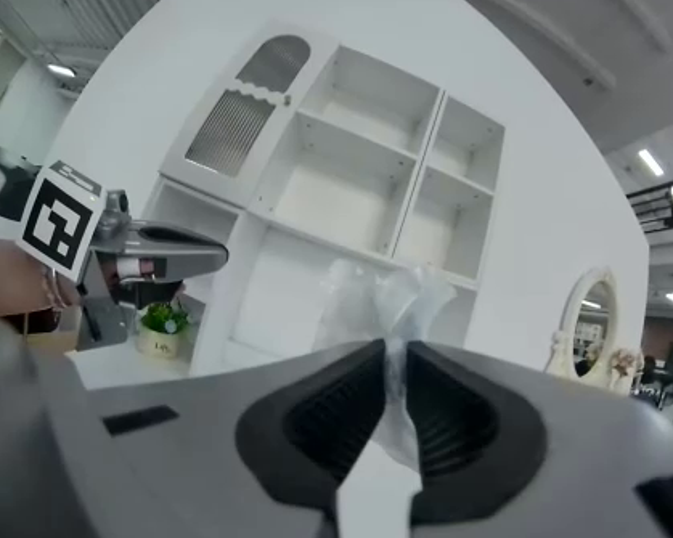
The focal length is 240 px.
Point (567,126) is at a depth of 89.9 cm.
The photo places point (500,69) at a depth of 87.2 cm.
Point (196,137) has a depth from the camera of 60.1 cm.
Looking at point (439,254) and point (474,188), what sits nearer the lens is point (474,188).
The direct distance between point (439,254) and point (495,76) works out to 109.8 cm.
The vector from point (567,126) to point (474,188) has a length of 120.2 cm.
